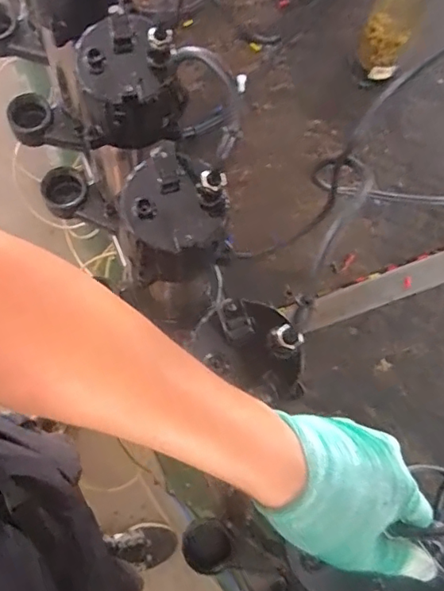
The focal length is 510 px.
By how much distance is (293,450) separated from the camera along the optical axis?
31.7 centimetres

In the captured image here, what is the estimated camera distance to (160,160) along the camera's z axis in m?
0.418

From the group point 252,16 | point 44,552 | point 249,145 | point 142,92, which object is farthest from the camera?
point 252,16

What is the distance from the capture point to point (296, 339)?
37.0 centimetres

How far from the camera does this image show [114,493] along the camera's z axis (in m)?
1.249

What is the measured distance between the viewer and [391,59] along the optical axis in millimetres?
709

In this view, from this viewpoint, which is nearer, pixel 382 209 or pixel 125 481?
pixel 382 209

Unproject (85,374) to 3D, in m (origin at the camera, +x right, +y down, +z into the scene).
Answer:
(-0.069, 0.040, 0.250)

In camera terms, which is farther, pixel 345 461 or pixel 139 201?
pixel 139 201

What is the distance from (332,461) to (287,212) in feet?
1.326

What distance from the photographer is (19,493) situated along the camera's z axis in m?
0.377

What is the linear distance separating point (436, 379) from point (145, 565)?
91.8cm

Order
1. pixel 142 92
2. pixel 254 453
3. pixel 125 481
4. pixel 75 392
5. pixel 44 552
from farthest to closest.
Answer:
pixel 125 481 → pixel 142 92 → pixel 44 552 → pixel 254 453 → pixel 75 392

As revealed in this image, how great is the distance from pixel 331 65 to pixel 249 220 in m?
0.232

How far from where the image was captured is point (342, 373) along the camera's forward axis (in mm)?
629

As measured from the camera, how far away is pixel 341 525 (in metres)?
0.314

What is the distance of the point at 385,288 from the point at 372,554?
0.396 m

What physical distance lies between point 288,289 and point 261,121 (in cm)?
22.5

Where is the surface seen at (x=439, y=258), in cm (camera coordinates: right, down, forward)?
(26.7, -4.1, 68.8)

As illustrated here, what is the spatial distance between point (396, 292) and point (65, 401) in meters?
0.506

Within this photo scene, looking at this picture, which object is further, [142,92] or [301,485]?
[142,92]

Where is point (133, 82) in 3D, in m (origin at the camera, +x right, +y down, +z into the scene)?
(-0.075, -0.173, 0.443)

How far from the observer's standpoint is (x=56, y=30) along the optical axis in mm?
508
